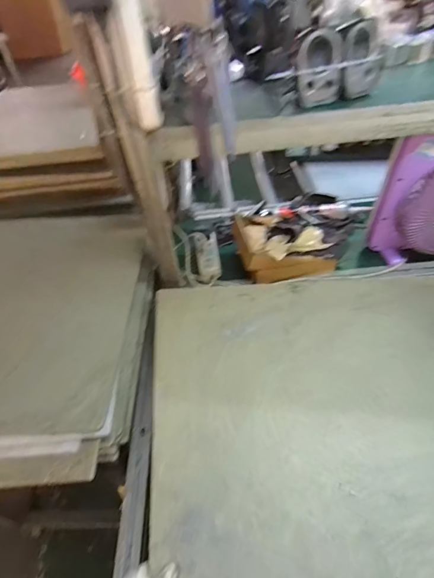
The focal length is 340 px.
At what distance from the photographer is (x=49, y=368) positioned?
63.5cm

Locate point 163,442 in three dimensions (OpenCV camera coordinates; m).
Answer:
(-0.086, 0.245, 0.552)

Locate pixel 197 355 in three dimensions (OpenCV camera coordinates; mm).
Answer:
(-38, 131, 683)

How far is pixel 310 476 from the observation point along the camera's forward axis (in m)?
0.533

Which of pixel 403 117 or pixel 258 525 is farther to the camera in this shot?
pixel 403 117

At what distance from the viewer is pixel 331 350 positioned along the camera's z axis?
0.692 m

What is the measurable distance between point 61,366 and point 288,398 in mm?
418

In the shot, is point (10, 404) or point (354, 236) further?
point (354, 236)

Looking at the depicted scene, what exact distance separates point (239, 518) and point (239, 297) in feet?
1.447

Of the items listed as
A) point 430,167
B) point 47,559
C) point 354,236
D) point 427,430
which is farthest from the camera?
point 47,559

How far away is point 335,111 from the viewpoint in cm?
62.6

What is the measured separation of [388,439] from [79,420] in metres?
0.517

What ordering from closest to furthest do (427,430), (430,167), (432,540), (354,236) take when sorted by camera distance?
(432,540), (427,430), (430,167), (354,236)

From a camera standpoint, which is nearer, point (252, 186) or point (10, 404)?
point (10, 404)

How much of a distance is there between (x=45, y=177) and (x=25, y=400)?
78.6cm

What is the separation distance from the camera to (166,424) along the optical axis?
57.0cm

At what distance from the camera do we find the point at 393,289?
0.819 meters

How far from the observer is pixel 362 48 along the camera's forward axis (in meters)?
0.604

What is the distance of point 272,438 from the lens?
0.566 metres

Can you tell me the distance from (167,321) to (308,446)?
36.3 centimetres

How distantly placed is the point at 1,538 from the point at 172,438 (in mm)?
1083

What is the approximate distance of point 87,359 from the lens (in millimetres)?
642

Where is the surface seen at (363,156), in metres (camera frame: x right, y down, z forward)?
(0.517, -0.467, 1.216)
